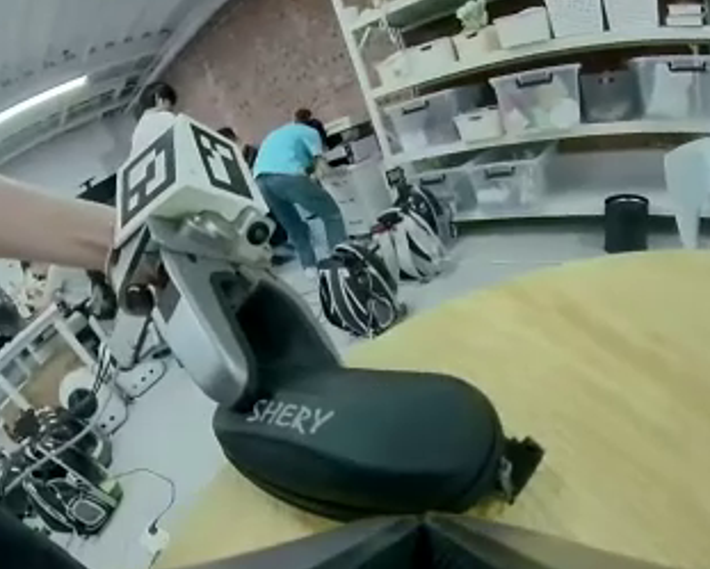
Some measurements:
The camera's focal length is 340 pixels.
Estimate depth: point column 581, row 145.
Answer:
About 1.86 m from the camera.
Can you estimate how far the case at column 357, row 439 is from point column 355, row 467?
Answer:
I get 0.01 m.
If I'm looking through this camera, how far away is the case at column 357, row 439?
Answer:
Estimated at 0.12 m.
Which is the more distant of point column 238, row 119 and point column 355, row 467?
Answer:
Point column 238, row 119 sits farther back.
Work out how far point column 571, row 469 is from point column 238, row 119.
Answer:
~4.25 m
